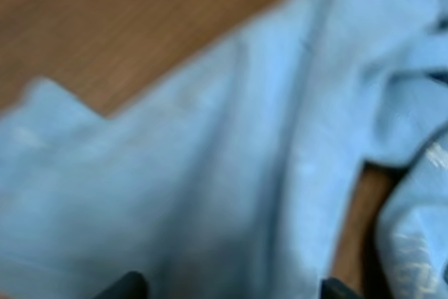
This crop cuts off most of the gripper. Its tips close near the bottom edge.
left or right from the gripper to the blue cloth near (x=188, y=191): left
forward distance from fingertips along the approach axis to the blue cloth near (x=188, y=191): 4 cm
